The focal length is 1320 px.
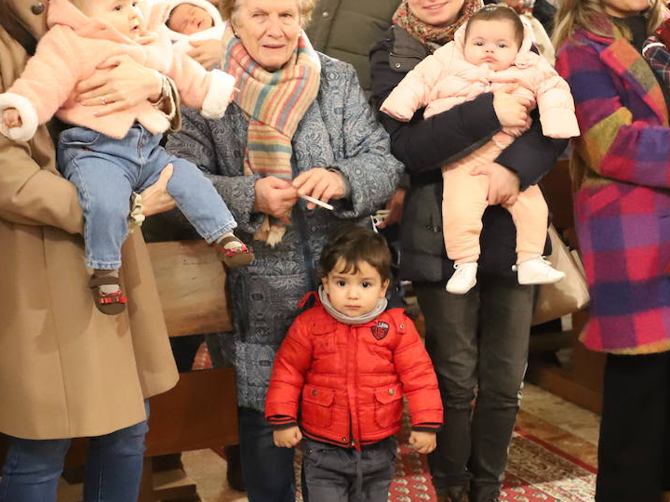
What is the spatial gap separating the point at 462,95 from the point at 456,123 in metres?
0.10

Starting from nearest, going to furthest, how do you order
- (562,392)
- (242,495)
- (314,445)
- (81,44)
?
1. (81,44)
2. (314,445)
3. (242,495)
4. (562,392)

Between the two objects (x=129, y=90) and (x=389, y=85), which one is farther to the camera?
(x=389, y=85)

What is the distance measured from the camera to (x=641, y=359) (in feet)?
11.7

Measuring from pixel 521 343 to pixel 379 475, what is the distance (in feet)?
1.77

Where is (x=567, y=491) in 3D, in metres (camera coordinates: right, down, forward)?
(0.73, 0.75, 4.10)

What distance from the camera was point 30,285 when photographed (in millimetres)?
2804

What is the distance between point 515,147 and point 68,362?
129 cm

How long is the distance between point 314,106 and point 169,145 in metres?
0.38

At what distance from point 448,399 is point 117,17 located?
137 cm

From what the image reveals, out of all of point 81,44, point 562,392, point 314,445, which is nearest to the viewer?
point 81,44

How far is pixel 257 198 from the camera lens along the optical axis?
324 centimetres

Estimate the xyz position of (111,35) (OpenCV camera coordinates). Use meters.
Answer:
(-0.47, -0.46, 2.81)

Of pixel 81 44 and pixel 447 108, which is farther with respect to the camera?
pixel 447 108

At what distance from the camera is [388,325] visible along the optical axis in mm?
3291

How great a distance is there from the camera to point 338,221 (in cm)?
340

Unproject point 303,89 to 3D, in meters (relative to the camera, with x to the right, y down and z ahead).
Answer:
(-0.08, -0.40, 3.30)

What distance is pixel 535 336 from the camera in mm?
5443

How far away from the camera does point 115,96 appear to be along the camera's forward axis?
2.80 m

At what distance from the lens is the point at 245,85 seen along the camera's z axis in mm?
3293

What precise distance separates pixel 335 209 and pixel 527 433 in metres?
1.69

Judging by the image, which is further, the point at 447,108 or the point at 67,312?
the point at 447,108

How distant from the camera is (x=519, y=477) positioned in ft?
13.9
